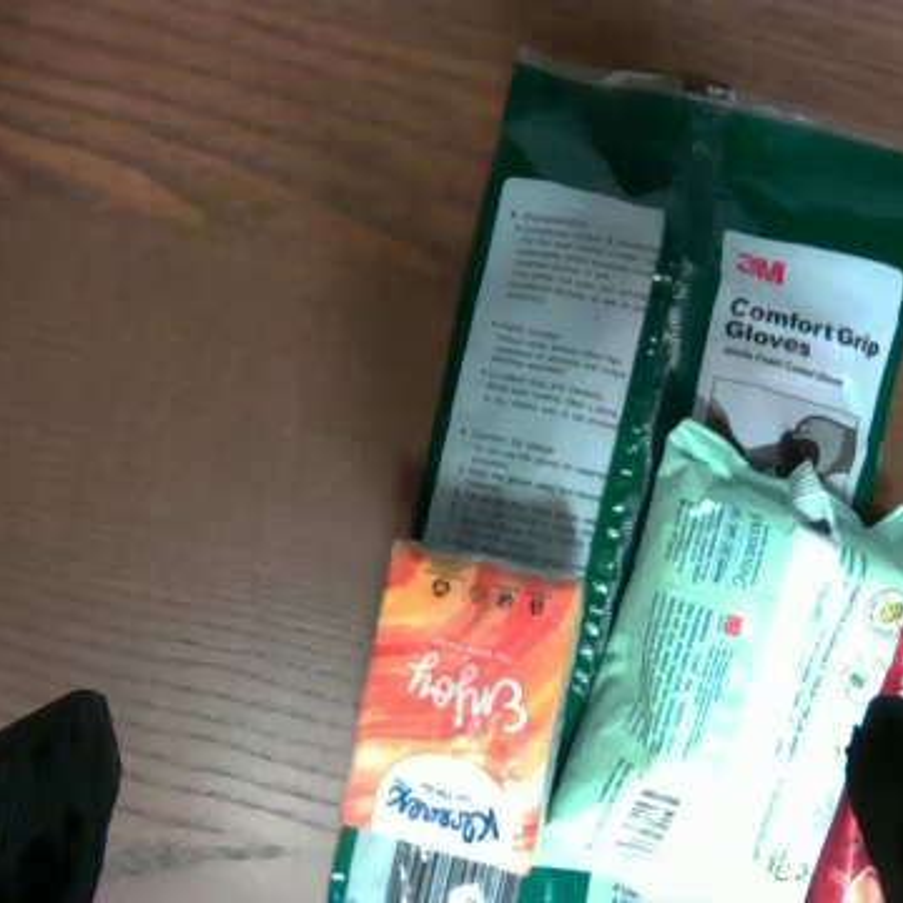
Q1. Poking the pale green wipes packet @ column 768, row 588 so it moves away from the image's vertical centre line: left or right side?
A1. left

Q2. If this photo were mirrored top-to-bottom, would the orange tissue packet @ column 480, row 615 appear on the right or left of the pale green wipes packet @ column 768, row 588?
A2. left

